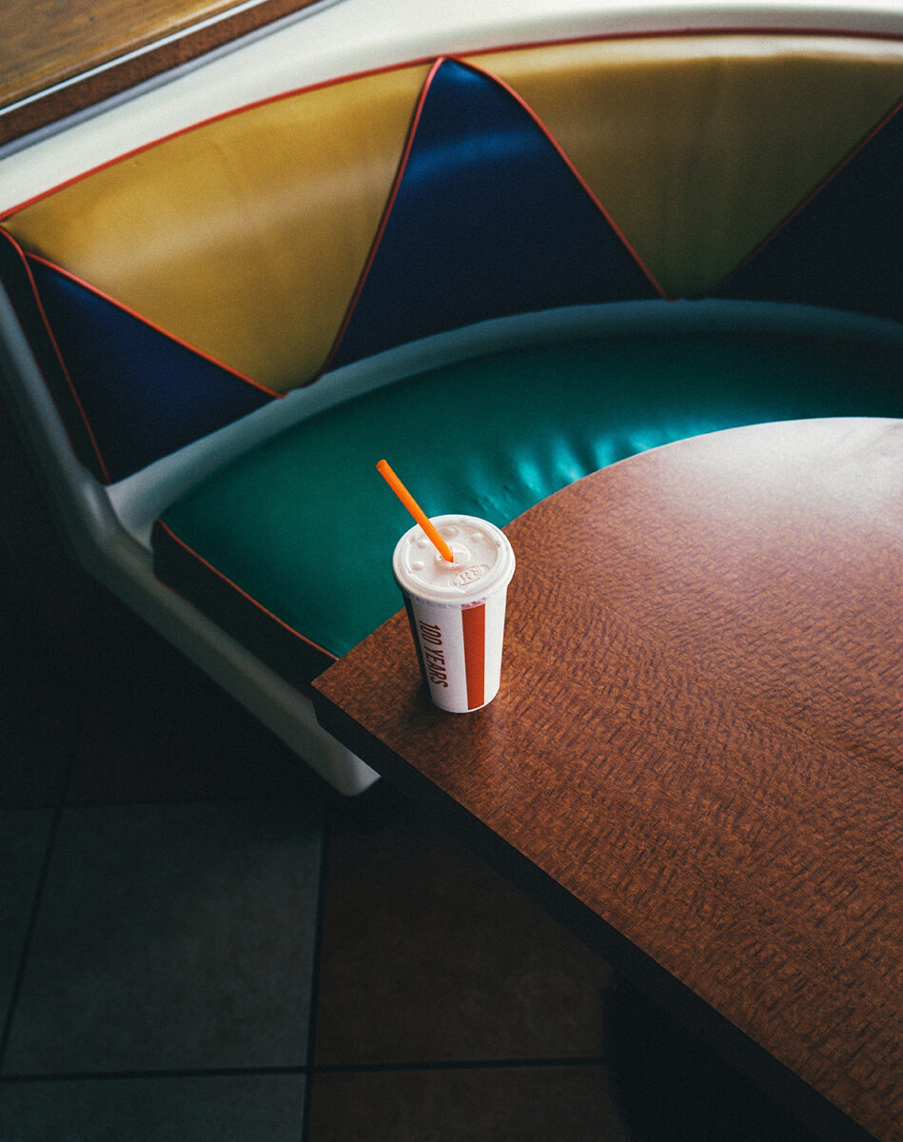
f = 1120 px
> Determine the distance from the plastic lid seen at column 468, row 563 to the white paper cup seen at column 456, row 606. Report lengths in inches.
I'd say 1.5 inches.
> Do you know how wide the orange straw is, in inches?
Looks like 0.3 inches.
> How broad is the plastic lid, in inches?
Around 3.6 inches, I'd say.
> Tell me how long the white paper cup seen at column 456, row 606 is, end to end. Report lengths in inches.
Maybe 5.9 inches.
